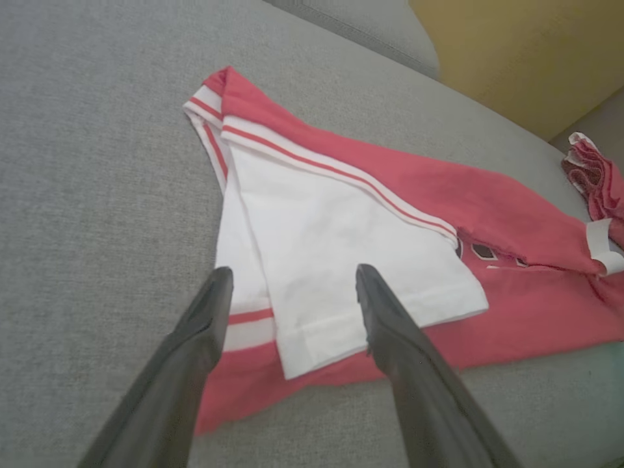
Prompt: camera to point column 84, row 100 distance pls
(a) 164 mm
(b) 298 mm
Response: (a)

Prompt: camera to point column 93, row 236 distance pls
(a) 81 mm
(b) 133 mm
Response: (b)

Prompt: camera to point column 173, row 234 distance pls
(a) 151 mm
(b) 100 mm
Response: (a)

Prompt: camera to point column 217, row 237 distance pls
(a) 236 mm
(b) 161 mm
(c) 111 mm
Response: (b)

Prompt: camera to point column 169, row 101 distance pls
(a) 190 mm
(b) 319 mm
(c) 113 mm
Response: (a)

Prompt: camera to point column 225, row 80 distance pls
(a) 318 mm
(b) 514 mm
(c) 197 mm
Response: (c)

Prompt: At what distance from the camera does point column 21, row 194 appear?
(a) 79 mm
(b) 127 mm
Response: (b)

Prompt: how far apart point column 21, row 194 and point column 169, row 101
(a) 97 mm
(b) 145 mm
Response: (a)

